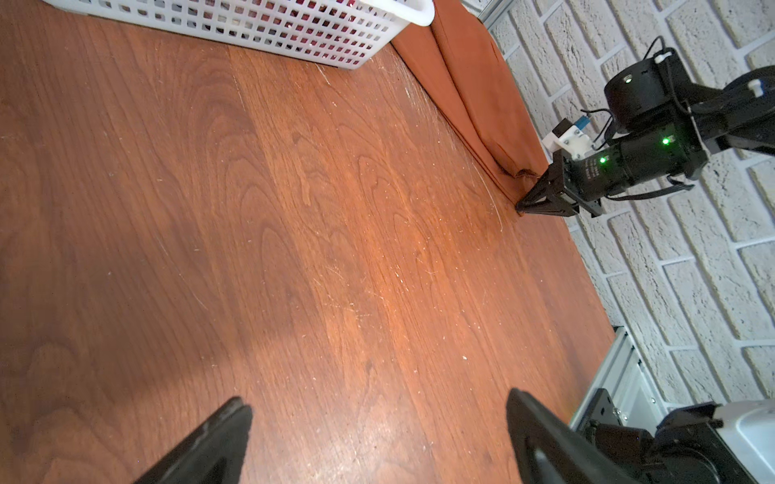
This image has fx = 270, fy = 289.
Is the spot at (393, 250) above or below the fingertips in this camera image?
above
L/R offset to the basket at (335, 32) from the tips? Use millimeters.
46 to the left
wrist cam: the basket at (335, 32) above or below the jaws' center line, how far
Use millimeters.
145 up
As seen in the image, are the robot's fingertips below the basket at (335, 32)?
yes
